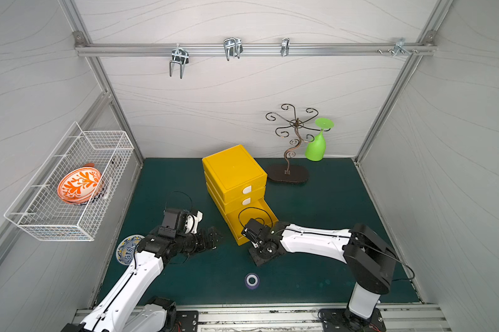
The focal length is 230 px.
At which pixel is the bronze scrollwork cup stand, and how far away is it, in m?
(285, 173), 1.158 m
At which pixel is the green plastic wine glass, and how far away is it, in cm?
(315, 150), 97.6 cm
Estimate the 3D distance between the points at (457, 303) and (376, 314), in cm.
23.7
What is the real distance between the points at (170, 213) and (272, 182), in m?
0.62
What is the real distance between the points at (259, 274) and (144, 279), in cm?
46.8
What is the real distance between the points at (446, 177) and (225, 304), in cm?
84.6
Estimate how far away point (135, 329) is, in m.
0.53
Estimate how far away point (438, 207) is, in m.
0.78
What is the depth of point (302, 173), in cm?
116.7
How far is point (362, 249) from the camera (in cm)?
47.3
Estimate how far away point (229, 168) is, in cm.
90.1
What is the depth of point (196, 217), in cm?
76.5
